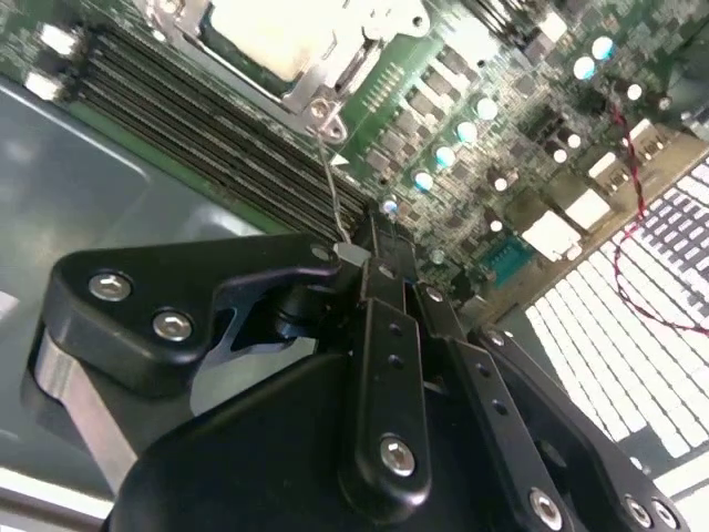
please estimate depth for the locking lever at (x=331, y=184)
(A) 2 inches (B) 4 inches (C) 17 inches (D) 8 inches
D
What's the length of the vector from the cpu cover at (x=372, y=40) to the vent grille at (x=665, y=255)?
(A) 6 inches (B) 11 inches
A
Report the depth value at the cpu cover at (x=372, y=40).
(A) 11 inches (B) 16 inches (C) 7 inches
C
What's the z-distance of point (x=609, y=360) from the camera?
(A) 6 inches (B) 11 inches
A
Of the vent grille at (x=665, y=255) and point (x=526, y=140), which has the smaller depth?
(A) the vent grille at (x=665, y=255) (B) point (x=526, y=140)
A
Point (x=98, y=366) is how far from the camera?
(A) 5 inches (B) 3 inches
B
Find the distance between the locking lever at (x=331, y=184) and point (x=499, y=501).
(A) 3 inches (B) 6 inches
B
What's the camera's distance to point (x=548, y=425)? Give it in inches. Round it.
4 inches
